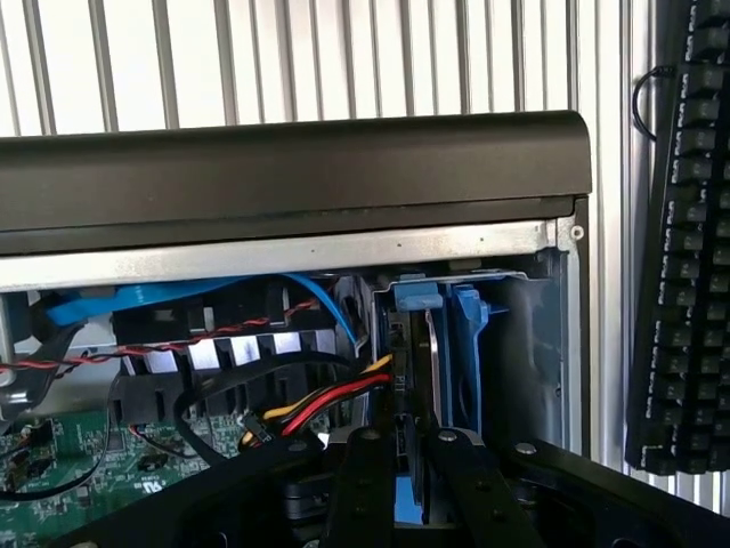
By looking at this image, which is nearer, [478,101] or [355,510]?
[355,510]

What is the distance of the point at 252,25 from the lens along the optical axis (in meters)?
0.301

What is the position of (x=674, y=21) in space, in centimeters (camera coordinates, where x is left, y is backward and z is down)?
(-21.4, -30.6, -17.8)

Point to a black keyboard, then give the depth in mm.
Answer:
[689,228], 309 mm

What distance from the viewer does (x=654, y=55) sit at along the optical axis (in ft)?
1.059

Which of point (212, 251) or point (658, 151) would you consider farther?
point (658, 151)

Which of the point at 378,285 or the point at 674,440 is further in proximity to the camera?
the point at 674,440

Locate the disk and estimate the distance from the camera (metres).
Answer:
[424, 363], 0.173 metres

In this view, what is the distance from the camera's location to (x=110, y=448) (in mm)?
300

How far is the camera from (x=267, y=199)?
142 millimetres

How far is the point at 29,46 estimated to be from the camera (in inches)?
11.43

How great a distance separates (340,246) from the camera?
147 millimetres

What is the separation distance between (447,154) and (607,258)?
0.835 ft

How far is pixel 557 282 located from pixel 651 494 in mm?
92

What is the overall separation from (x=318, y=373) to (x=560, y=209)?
139mm

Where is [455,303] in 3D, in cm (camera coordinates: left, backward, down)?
(-4.0, -19.9, 1.1)

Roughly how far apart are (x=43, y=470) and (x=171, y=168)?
0.273 metres

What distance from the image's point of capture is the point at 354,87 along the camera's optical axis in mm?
311

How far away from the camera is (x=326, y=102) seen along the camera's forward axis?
0.311 metres
